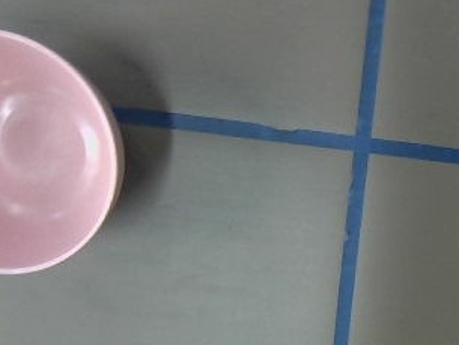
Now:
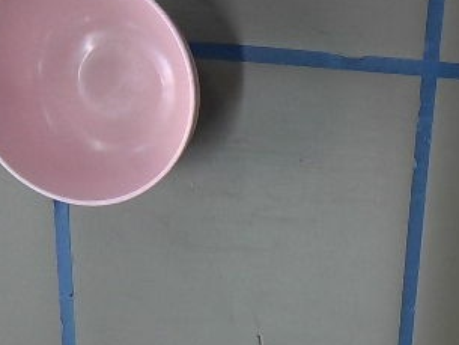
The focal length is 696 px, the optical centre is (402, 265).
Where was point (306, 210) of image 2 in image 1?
[233, 279]
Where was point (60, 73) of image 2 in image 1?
out of view
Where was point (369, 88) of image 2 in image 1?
[300, 160]
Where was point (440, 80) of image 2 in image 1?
[372, 156]
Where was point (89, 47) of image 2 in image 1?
[8, 111]
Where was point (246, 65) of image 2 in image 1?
[175, 133]
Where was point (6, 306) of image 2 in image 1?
out of view
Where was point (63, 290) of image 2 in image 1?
out of view
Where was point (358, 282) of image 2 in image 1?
out of view
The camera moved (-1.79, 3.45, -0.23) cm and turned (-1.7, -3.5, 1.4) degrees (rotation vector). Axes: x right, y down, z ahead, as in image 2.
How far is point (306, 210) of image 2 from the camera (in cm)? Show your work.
Same point in image 1: (233, 279)
Lens distortion: small
With the camera's turn undone = (233, 279) rotated by (1.7, 3.5, -1.4) degrees = (278, 262)
Shift in y = 262 - 210 = 52 px
Pixels from centre = 262 - 265 = -3 px
Depth = (focal length · move down - pixels from centre · move ahead) / shift = (696 · 3.45 - (-3) · (-0.23)) / 52 = (2401.2 - 0.69) / 52 = 2400.51 / 52 = 46.2 cm
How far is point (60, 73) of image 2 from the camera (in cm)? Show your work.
Same point in image 1: out of view, so can't triangulate
Estimated depth ≈ 43.2 cm
